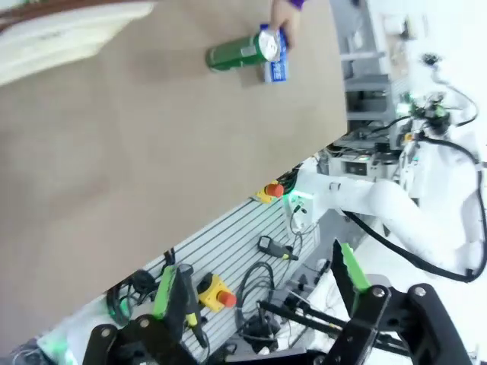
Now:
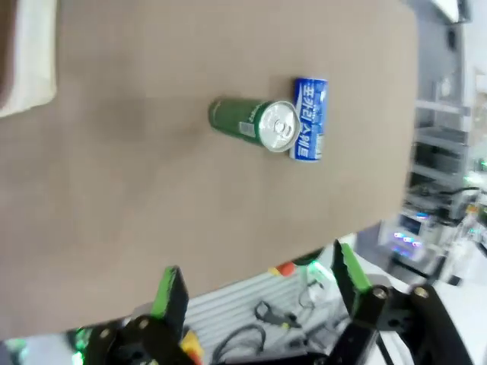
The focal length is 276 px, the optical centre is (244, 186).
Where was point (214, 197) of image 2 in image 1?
[220, 121]
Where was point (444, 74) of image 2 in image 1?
[354, 29]
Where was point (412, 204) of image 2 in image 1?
[353, 149]
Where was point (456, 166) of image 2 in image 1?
[384, 105]
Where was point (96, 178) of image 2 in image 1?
[136, 112]
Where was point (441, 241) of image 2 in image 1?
[389, 175]
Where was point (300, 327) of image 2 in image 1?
[297, 259]
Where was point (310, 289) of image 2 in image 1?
[295, 217]
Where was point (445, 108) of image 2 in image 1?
[362, 55]
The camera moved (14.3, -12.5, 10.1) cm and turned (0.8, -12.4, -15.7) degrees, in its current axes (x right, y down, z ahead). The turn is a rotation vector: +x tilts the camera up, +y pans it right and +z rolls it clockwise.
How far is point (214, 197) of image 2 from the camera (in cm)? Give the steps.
Match in image 1: (220, 121)
Lens distortion: small
Corrected for the turn = (220, 121) rotated by (-0.8, 12.4, 15.7) degrees = (297, 128)
Disparity in x = 297 − 214 = 83 px
Pixels from centre = 297 − 244 = 53 px
Depth = (focal length × move right − pixels from centre × move ahead) ÷ disparity = (276 × 14.3 − 53 × 10.1) ÷ 83 = (3946.8 − 535.3) ÷ 83 = 3411.5 ÷ 83 = 41.1 cm
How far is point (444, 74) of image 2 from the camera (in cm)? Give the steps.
Match in image 1: (354, 29)
Lens distortion: too large to triangulate
Estimated depth ≈ 248.5 cm
